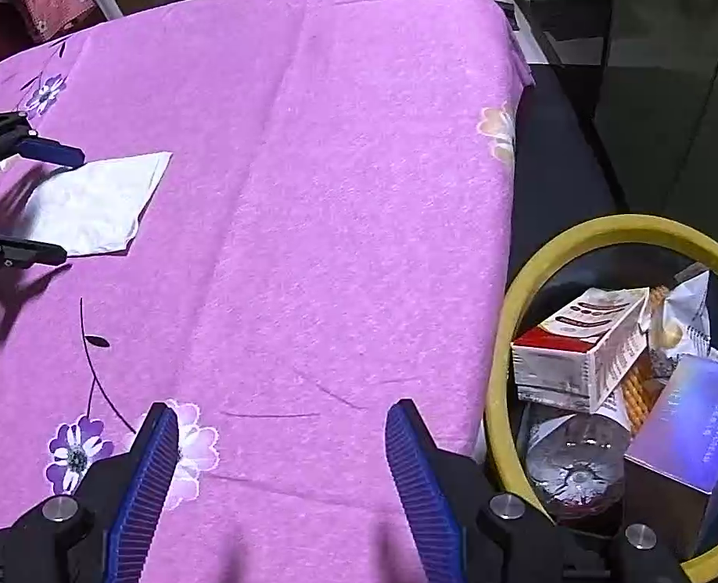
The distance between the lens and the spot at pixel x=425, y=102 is 12.0 inches.
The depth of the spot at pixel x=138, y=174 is 12.6 inches.
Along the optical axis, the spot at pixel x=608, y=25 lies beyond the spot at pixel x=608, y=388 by 24.3 inches.
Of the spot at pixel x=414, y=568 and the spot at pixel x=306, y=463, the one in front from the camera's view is the spot at pixel x=414, y=568.
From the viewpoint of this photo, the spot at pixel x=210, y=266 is 10.5 inches away.
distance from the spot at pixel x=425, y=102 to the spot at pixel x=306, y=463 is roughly 9.3 inches
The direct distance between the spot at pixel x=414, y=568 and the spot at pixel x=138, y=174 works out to 12.1 inches.
